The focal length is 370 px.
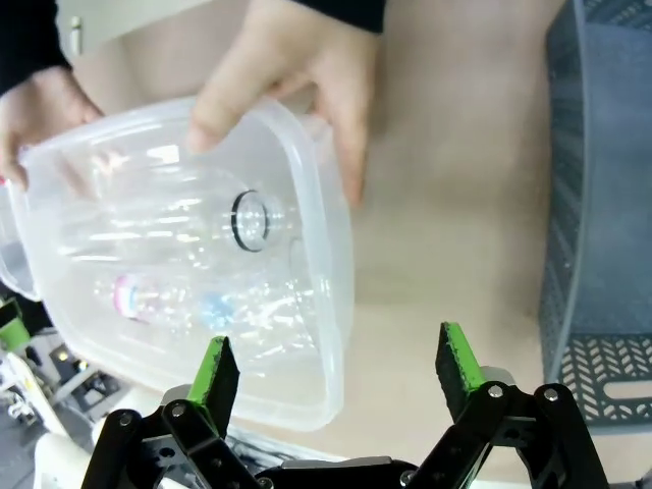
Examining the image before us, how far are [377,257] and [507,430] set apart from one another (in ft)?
0.852

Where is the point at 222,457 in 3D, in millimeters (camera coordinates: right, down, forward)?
(-28, 53, 82)

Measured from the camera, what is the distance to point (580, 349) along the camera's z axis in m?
0.279

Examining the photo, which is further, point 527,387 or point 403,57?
point 527,387

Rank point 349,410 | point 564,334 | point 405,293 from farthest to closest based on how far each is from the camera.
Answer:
point 349,410 > point 405,293 > point 564,334

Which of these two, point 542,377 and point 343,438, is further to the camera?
point 343,438

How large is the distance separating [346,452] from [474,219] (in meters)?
0.372

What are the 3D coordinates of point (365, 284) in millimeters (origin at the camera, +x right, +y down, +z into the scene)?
(34, 33, 365)

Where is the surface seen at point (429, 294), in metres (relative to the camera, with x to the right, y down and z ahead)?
(0.094, 0.041, 0.344)

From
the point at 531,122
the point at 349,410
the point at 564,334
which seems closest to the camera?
the point at 564,334

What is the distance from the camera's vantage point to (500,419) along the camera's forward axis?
3.55 inches

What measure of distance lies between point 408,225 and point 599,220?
17.5 centimetres

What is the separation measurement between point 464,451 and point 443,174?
25.7cm

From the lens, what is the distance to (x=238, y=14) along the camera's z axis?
303 mm

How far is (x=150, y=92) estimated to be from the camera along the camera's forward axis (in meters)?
0.370

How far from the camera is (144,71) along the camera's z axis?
0.363 metres

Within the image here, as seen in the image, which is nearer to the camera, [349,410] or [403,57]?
[403,57]

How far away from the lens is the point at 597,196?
0.252 m

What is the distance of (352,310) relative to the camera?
37.9 centimetres

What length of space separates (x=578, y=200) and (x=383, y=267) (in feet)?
0.674

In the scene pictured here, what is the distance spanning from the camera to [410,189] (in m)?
0.315

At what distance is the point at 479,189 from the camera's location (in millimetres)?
294

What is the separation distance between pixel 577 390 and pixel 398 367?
19.4 cm
